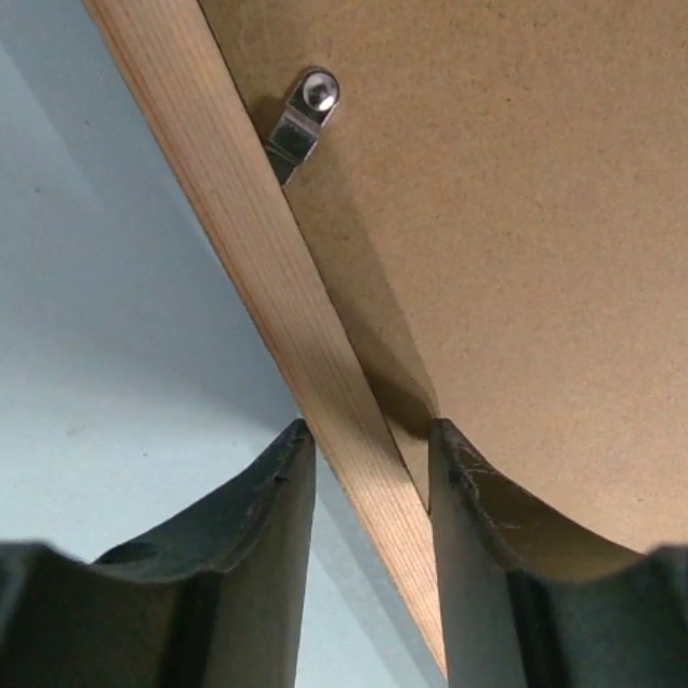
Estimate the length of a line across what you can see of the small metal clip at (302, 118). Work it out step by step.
Physical size ≈ 2.0 cm
Endpoints: (274, 172), (328, 71)
Size in pixels = √((328 − 274)² + (172 − 71)²) = 115 px
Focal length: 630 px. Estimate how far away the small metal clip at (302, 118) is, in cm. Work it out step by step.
Depth = focal length × physical size / size in pixels = 630 × 2.0 / 115 = 11.0 cm
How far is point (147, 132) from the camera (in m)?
0.12
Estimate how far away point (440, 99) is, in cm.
12.0
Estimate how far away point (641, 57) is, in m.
0.12
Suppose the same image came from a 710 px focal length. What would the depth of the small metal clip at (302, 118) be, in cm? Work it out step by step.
Depth = focal length × physical size / size in pixels = 710 × 2.0 / 115 = 12.3 cm
